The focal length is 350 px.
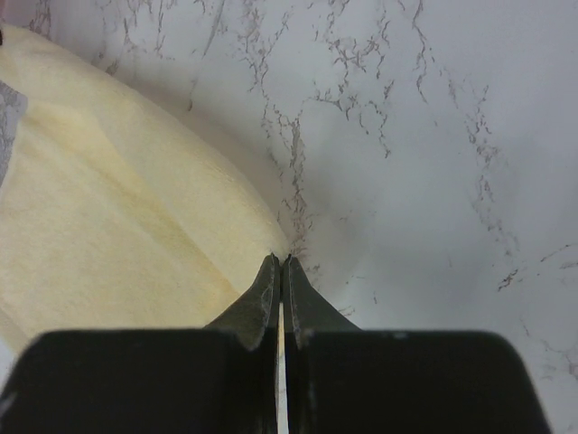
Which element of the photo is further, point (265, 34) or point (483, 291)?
point (265, 34)

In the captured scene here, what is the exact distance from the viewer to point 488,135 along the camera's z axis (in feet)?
0.564

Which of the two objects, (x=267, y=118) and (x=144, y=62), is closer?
(x=267, y=118)

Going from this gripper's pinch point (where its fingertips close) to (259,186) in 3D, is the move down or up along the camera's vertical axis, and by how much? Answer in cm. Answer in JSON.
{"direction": "up", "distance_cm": 3.9}

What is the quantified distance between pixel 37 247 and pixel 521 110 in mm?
319

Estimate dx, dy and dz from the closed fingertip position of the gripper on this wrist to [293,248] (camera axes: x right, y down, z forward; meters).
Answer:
(0.005, -0.003, 0.054)

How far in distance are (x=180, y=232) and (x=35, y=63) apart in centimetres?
12.7

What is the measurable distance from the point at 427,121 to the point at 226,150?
0.116 m

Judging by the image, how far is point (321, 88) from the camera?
198 millimetres

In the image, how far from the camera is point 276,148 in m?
0.206

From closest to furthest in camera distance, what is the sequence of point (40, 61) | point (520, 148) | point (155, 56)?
point (520, 148) → point (40, 61) → point (155, 56)

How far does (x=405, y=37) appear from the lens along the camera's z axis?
0.184 meters

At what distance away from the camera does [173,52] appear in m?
0.229

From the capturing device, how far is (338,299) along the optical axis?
19.4 centimetres

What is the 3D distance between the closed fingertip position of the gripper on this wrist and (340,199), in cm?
6.3

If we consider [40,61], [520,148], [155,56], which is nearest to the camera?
[520,148]

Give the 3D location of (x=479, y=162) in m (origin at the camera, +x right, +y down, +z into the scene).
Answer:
(0.095, -0.027, 0.173)

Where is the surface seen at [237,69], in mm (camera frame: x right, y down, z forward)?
(-30, -91, 215)

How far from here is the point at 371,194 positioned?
0.621 feet

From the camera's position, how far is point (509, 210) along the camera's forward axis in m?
0.169

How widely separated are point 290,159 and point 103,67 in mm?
157

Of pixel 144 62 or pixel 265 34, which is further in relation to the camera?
pixel 144 62

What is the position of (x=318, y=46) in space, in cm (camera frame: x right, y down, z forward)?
(1.8, -9.7, 19.9)

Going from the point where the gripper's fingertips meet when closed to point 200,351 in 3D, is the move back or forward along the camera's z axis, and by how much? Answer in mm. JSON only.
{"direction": "back", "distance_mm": 116}

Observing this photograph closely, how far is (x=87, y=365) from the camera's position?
0.032 metres

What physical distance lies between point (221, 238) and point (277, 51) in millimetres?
116
